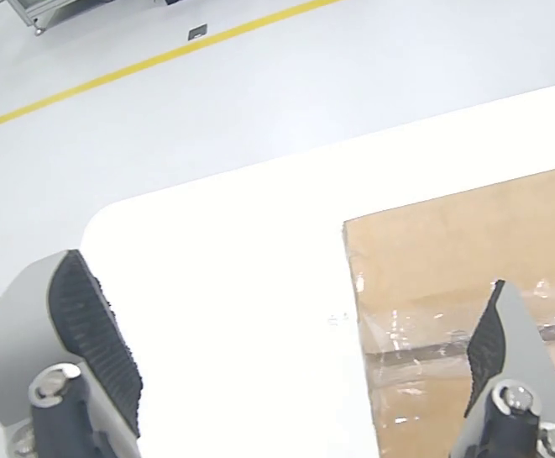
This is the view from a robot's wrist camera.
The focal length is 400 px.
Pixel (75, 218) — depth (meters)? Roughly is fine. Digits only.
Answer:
1.71
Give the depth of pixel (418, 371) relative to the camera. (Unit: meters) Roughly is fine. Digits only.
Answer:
0.24
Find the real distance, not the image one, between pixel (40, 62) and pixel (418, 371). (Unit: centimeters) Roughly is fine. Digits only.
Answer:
328
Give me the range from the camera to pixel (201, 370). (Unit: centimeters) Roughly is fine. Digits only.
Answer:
46
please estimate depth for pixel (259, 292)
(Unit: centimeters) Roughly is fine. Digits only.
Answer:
50
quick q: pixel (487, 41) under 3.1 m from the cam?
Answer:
Yes
